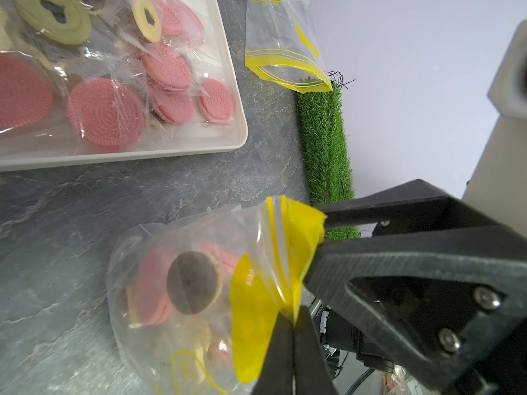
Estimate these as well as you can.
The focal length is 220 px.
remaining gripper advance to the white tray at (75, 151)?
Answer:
3.3 in
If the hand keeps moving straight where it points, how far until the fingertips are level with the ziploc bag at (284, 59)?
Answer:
12.7 in
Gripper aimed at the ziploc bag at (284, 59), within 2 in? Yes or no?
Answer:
no
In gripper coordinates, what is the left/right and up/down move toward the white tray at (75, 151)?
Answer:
left 5.6 in, up 1.8 in
